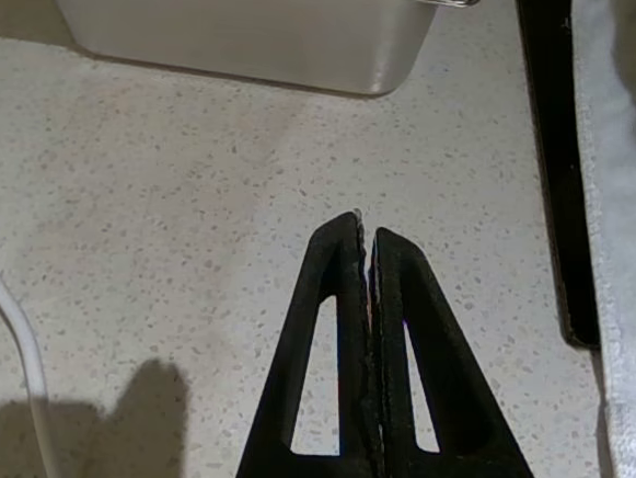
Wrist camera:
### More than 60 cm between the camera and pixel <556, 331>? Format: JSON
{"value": false}

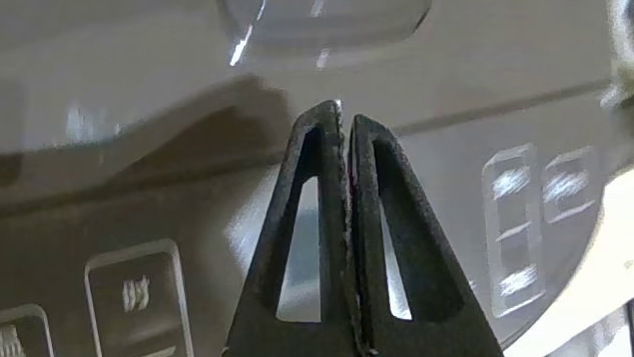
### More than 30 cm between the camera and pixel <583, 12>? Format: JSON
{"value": false}

